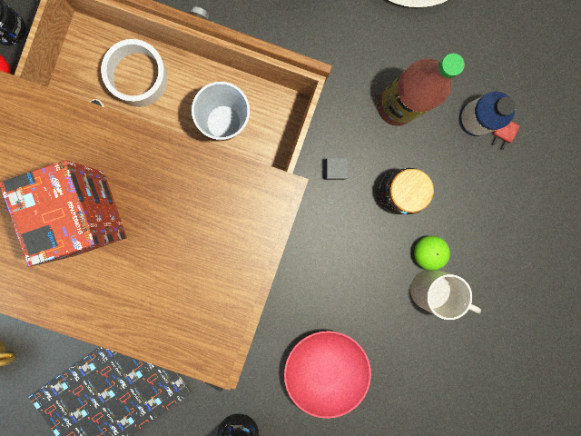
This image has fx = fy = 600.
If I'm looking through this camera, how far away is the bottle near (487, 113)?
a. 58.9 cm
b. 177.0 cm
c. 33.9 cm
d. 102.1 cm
d.
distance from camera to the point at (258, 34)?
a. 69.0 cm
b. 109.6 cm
b.
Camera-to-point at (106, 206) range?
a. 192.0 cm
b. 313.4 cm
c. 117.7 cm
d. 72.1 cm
d.
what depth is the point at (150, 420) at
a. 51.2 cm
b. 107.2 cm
b.
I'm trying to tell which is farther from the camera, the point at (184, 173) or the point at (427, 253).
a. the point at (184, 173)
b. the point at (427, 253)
b.
